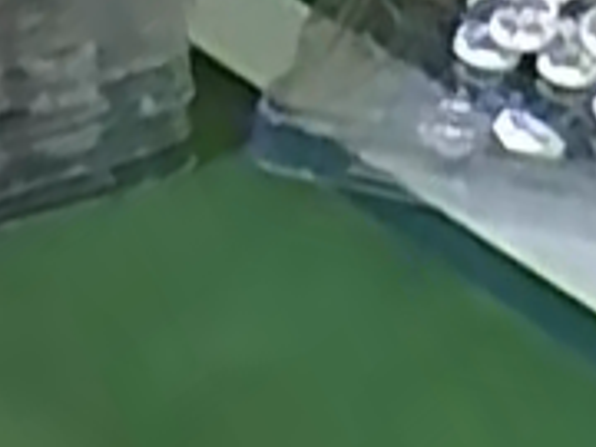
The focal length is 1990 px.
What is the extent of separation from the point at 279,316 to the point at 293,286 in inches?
0.53

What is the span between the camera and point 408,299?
0.55 m

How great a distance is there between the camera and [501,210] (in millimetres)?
586

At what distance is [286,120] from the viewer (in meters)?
0.60

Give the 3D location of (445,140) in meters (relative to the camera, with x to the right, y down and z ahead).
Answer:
(0.045, -0.025, 0.605)

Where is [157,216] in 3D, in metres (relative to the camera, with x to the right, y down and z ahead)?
(-0.041, -0.002, 0.581)

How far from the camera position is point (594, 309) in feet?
1.82

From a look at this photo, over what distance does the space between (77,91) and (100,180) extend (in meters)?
0.03

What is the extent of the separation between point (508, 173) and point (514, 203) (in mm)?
11

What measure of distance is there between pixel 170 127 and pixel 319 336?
8.9 cm

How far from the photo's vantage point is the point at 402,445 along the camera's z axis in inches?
19.79

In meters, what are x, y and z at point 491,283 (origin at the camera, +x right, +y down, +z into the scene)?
(0.055, 0.017, 0.563)

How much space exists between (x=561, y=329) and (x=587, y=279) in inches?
0.86

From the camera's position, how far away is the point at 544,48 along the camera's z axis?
2.149 feet

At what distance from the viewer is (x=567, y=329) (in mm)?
548

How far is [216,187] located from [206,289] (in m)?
0.05

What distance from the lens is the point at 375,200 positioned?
0.59 meters

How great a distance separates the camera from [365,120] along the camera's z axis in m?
0.62
